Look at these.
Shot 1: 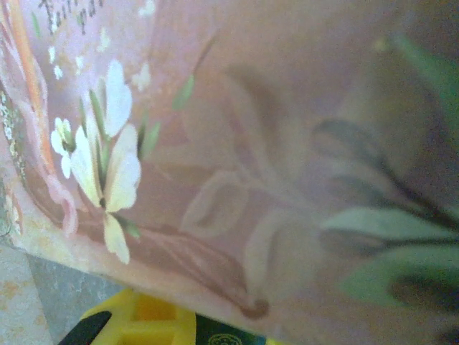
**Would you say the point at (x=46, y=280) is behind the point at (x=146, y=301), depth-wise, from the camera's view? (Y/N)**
Y

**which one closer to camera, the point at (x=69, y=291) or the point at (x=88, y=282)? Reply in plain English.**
The point at (x=88, y=282), I think.

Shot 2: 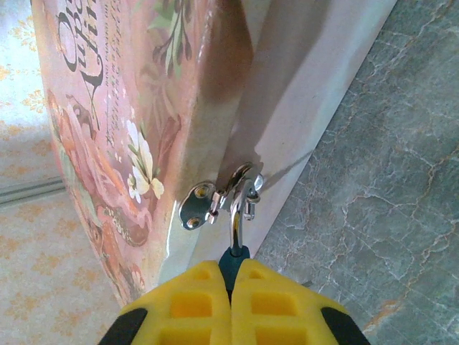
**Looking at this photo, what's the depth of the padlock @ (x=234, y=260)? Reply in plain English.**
Estimated at 9cm.

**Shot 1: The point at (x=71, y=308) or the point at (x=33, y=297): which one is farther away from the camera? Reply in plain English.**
The point at (x=33, y=297) is further away.

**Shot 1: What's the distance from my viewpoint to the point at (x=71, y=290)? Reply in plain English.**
The camera is 34cm from the point at (x=71, y=290).

